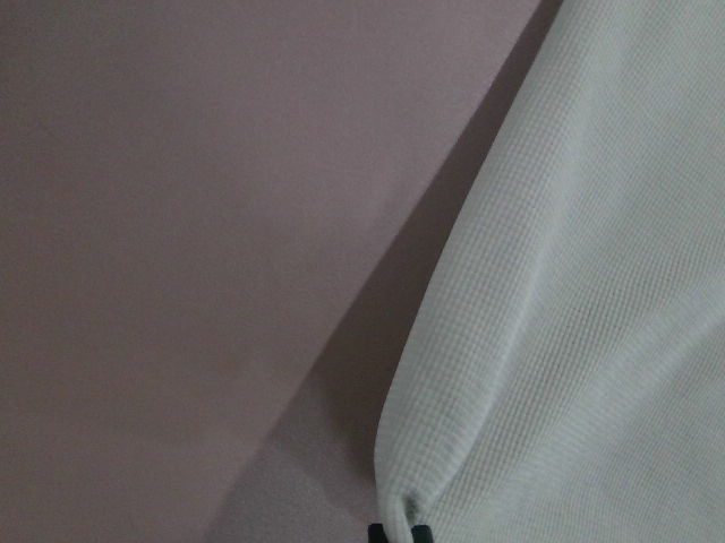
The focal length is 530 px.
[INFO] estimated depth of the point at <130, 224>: 16.1 centimeters
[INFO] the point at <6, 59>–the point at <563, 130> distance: 18.2 centimeters
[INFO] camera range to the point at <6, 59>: 15.1 centimeters
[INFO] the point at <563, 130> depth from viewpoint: 19.3 centimeters
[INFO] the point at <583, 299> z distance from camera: 19.8 centimeters
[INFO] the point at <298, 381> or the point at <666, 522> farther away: the point at <666, 522>
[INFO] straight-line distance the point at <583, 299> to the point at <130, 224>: 16.0 centimeters
